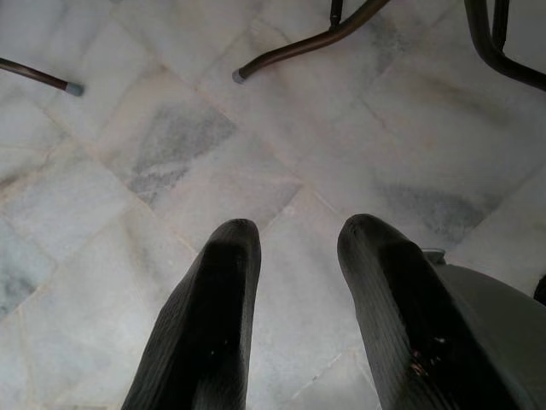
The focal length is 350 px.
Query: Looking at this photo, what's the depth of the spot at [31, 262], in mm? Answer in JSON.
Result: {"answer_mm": 750}
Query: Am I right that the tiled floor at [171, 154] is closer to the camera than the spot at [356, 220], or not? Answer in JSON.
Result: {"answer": false}
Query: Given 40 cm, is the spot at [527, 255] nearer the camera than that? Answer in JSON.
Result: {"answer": false}
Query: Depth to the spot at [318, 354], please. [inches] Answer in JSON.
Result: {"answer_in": 24.7}
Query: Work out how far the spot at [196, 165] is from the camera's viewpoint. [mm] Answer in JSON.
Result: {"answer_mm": 707}
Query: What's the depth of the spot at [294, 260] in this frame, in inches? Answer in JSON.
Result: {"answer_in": 25.7}
